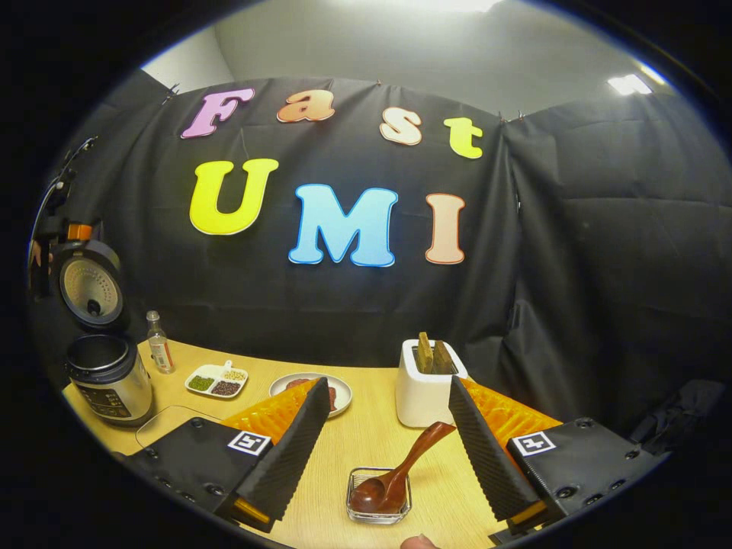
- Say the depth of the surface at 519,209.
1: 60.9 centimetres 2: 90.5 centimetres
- 2
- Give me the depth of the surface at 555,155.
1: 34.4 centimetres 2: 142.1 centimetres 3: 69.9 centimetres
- 3
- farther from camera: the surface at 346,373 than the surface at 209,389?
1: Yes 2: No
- 1
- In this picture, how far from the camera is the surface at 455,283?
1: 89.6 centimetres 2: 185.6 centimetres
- 1
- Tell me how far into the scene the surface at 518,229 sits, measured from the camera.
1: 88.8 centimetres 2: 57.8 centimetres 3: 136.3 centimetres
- 1
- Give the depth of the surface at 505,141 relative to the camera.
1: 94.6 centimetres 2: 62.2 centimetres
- 1
